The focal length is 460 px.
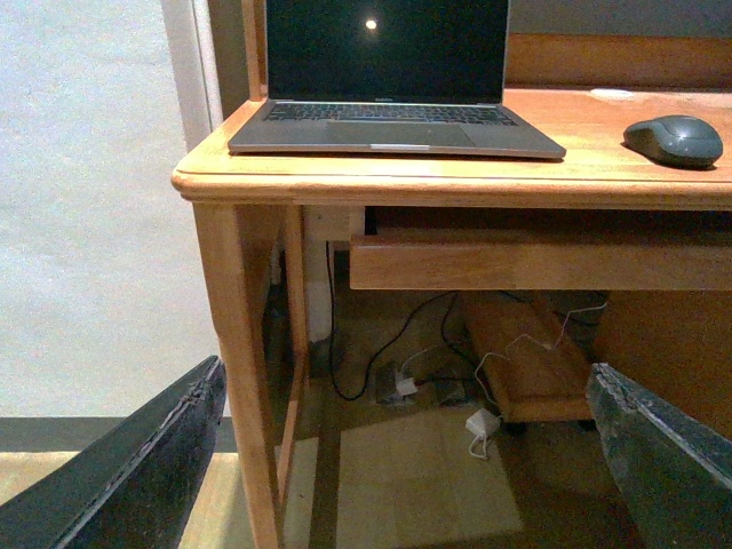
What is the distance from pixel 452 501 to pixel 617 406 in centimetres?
91.1

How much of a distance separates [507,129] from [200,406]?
17.52 inches

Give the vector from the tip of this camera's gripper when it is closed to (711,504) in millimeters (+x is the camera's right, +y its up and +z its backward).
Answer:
(44, -13, 32)

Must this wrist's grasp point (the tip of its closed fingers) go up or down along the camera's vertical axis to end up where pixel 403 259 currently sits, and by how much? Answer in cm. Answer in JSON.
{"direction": "up", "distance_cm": 4.0}

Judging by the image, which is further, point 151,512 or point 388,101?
point 388,101

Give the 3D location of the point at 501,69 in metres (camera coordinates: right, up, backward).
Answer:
(0.166, 0.259, -0.553)

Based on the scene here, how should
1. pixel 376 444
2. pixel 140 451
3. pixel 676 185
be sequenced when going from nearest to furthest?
pixel 140 451
pixel 676 185
pixel 376 444

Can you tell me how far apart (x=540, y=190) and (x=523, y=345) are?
0.864 metres

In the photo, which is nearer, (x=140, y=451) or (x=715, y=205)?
(x=140, y=451)

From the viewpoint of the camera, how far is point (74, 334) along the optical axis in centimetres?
79.0

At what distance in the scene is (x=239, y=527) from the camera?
836 mm

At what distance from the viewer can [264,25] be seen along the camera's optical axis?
20.97 inches

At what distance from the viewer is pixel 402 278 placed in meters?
0.398

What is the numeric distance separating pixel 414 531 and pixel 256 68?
2.681 ft

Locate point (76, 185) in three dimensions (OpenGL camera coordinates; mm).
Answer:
(-419, 138, -655)

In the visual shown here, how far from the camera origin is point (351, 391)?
1122 mm

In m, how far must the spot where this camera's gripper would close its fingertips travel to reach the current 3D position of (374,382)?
1.078

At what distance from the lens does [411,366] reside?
3.961 ft

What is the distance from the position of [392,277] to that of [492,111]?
269mm

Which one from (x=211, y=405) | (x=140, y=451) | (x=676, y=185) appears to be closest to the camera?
(x=140, y=451)

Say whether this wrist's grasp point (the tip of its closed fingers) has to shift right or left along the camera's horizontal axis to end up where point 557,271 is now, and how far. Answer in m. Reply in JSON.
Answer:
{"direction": "right", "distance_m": 0.159}

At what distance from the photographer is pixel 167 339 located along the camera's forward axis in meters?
0.808

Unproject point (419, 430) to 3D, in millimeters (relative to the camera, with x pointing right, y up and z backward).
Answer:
(122, -339, -1034)

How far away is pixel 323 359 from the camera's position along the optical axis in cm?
112.5

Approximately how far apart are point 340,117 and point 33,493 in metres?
0.472

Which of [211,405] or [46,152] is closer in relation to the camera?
[211,405]

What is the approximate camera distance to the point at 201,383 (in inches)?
3.46
